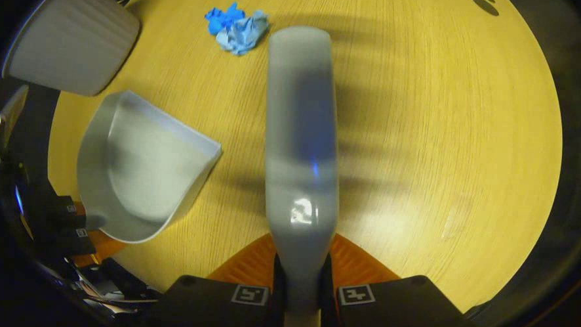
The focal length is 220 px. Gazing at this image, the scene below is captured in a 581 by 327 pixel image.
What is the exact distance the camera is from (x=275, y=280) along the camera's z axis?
85 mm

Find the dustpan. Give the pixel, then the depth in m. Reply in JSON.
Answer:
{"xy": [143, 170], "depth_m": 0.201}

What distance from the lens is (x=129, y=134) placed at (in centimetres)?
20.2

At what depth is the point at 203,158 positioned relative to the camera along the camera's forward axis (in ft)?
0.62

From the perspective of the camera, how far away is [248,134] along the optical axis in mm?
178

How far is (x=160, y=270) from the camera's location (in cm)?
21.0

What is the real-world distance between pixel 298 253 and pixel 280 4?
0.830 feet

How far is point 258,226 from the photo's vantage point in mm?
183

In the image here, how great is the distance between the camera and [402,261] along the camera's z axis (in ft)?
0.52

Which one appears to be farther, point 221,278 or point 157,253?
point 157,253

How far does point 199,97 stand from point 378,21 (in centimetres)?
20.2

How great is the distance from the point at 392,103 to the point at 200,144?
17.9cm

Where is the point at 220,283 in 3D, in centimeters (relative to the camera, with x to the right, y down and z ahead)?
(-2.9, 5.7, 7.0)

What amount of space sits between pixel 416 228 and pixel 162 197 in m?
0.26

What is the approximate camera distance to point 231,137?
0.18m

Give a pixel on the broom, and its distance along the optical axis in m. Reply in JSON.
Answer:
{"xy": [300, 144], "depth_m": 0.090}

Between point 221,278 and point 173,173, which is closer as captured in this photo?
point 221,278

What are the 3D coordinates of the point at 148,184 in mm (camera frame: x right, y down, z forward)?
(-165, 33, 201)

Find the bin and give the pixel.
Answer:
(71,45)

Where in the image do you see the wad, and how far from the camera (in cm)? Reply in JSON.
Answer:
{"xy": [239, 29], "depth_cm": 14.9}

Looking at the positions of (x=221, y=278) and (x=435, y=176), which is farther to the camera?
(x=435, y=176)
